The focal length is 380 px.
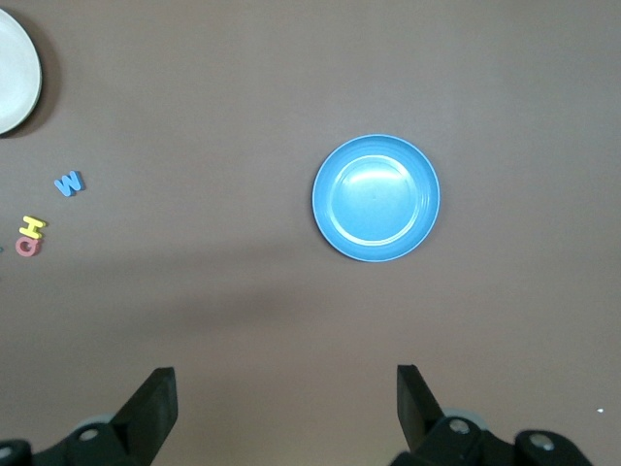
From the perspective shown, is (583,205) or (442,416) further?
(583,205)

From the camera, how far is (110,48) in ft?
1.903

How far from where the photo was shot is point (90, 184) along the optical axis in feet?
1.983

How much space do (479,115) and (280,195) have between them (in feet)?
1.117

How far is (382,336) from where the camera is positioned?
0.633 meters

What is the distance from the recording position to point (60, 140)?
59.6 centimetres

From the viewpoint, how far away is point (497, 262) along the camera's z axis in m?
0.617

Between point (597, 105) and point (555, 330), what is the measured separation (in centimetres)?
37.1

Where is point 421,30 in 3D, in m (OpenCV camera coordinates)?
(0.169, -0.316, 0.577)

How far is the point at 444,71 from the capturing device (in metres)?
0.584

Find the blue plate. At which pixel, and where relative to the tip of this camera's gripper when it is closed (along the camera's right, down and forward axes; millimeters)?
(376, 198), offset (114, -117, 437)

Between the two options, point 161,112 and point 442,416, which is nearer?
point 442,416

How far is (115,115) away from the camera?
0.592 m

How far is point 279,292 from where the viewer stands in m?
0.625

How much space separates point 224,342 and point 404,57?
545mm

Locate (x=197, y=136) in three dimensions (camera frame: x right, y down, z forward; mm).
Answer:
(-183, -156, 596)

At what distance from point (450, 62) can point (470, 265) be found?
0.325m

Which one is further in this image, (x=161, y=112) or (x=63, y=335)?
(x=63, y=335)
